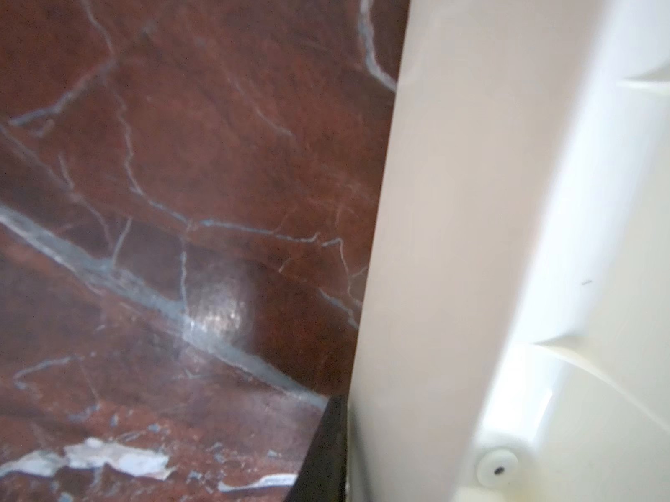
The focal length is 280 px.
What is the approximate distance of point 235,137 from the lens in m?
0.078

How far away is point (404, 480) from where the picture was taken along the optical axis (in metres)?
0.059

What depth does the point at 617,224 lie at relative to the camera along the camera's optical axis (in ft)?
0.240

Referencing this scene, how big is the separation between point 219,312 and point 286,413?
4.4 cm

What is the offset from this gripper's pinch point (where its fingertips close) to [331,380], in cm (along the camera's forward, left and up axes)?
(0.8, 1.0, 0.6)

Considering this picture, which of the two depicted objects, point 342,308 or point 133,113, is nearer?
point 133,113

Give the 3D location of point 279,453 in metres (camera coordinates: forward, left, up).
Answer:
(0.110, 0.021, -0.072)

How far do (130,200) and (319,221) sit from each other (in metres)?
0.050

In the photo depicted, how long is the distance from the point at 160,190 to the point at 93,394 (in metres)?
0.066

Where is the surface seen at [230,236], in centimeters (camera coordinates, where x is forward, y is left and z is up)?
(8.5, 3.0, 0.4)

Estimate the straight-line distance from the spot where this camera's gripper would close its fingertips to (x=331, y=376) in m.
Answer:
0.014

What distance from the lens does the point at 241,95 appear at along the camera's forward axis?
75 mm

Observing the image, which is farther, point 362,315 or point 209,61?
point 362,315

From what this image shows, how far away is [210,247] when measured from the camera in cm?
8.6

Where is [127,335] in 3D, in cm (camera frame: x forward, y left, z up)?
(9.1, 6.2, -2.4)

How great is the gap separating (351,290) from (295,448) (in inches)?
2.52

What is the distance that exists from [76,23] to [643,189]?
146 millimetres

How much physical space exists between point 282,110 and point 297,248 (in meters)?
0.036

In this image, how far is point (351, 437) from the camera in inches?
3.48

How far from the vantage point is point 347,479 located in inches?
3.35

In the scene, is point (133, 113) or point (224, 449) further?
point (224, 449)

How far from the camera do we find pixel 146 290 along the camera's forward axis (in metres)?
0.088

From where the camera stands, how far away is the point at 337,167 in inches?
3.22

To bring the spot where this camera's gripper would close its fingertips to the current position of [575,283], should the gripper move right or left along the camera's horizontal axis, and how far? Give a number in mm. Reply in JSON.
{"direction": "right", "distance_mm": 64}

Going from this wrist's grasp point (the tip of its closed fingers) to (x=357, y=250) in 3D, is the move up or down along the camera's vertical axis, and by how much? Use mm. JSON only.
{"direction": "up", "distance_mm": 50}
